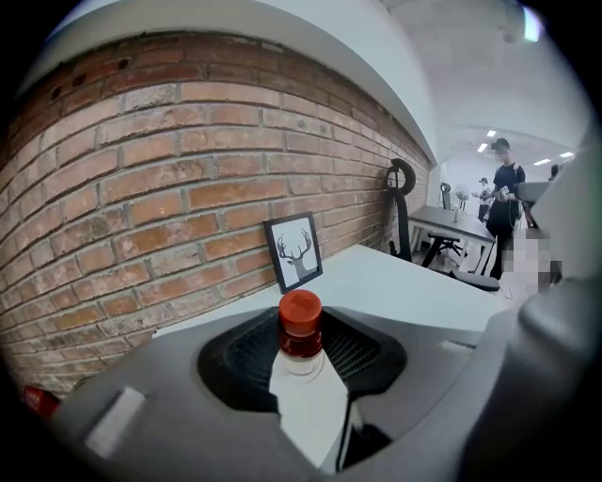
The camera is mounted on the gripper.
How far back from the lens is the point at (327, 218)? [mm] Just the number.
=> 491
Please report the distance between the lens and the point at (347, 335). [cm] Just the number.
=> 6.8
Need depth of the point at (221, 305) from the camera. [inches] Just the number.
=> 13.0
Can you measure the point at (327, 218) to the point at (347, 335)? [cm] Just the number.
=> 44.7
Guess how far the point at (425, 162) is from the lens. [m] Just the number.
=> 1.422
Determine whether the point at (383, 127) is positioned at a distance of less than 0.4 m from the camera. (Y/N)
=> N
